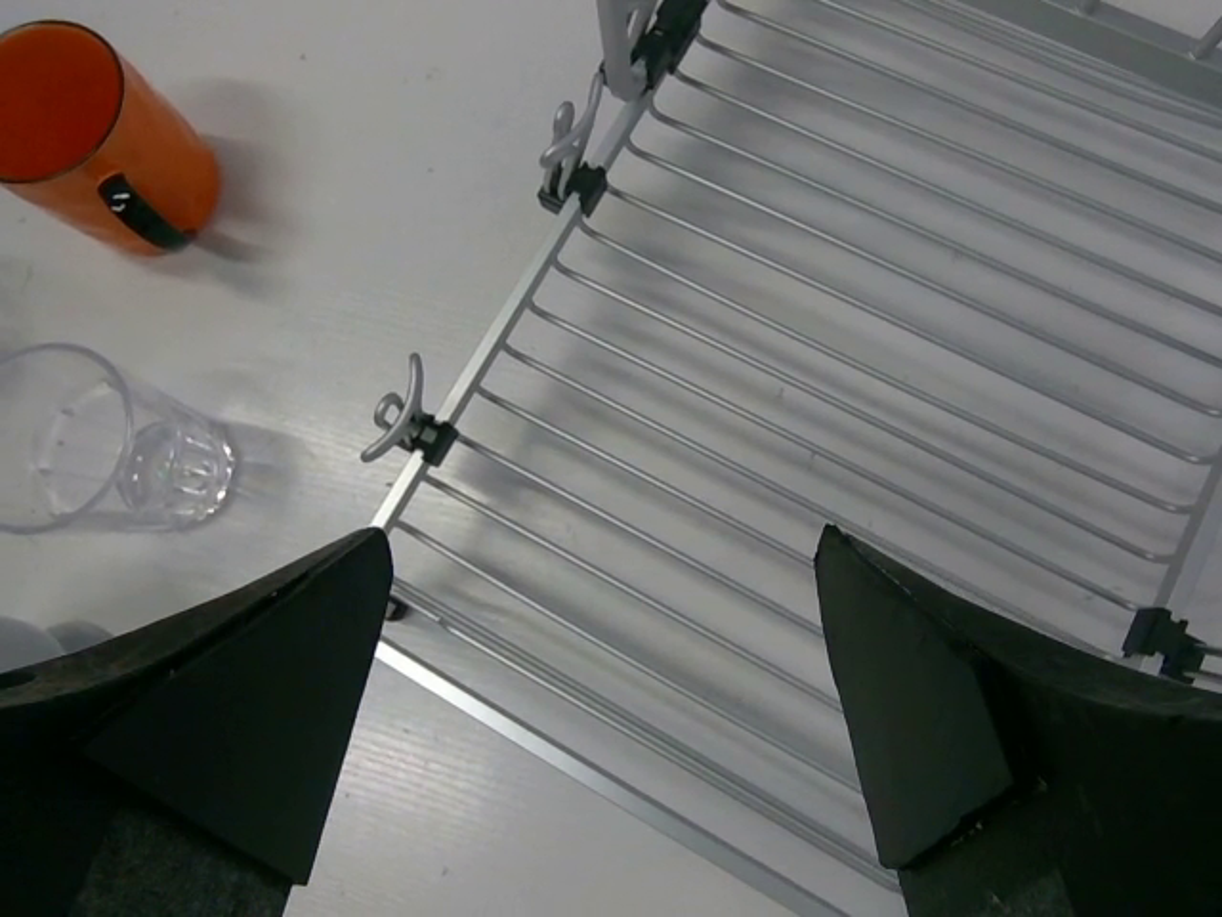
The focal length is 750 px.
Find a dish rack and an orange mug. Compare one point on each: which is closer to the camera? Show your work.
Dish rack: pixel (881, 285), depth: about 39.3 cm
Orange mug: pixel (121, 190), depth: about 35.5 cm
Depths: 35.5 < 39.3
Answer: orange mug
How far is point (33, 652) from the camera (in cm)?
35.0
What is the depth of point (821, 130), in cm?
41.3
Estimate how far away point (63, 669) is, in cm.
8.1
